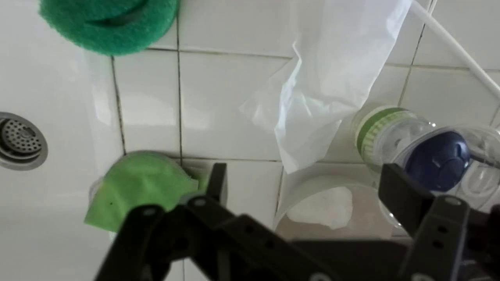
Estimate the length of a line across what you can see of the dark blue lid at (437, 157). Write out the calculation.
True span: about 3.8 cm
Edge pixels: (420, 143), (462, 177)
Apparent span = sqrt((462 - 420)^2 + (177 - 143)^2) = 54 px
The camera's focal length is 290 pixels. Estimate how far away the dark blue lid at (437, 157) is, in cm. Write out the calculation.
Depth = focal length * true span / apparent span = 290 * 3.8 / 54 = 20.4 cm
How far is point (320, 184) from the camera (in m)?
0.29
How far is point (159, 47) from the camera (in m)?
0.26
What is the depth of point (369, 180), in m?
0.34
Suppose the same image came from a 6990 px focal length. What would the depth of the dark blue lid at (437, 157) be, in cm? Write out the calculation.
Depth = focal length * true span / apparent span = 6990 * 3.8 / 54 = 491.9 cm
